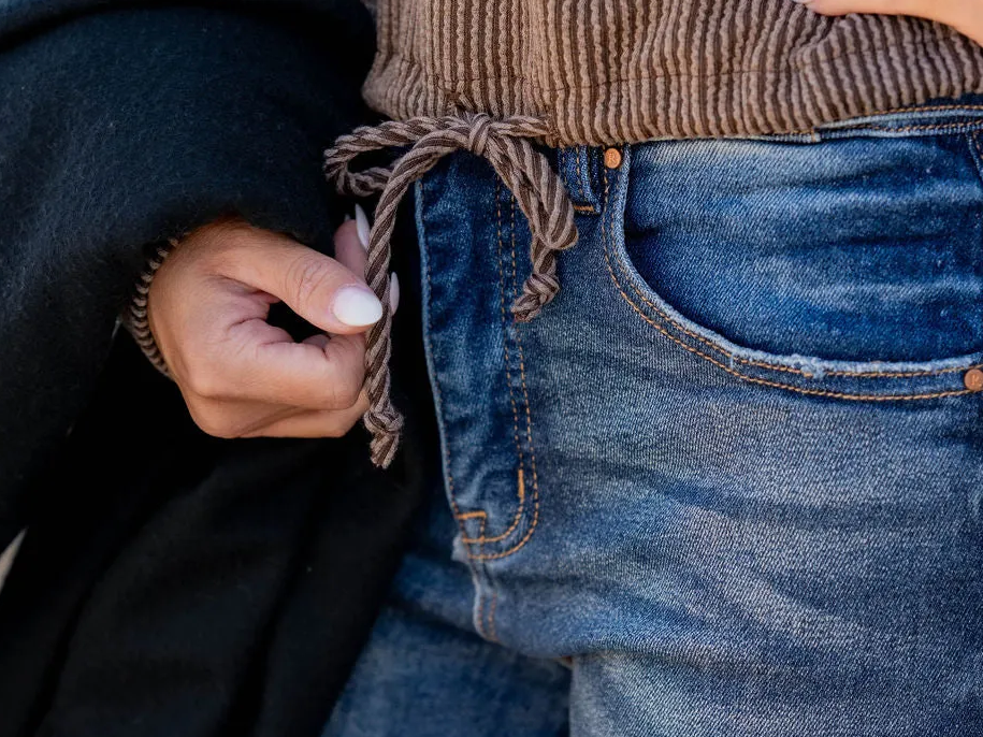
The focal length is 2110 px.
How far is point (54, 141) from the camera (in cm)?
91.5
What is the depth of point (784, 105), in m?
0.85
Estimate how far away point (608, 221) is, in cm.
89.3
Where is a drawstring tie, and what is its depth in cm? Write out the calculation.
Pixel: (391, 193)
Opposite edges: (372, 458), (490, 117)
Size in pixels = √((490 - 372)² + (458 - 117)²) = 361 px
Actual size ≈ 15.5 cm
Depth = focal length · actual size / size in pixels = 2110 · 15.5 / 361 = 90.6 cm
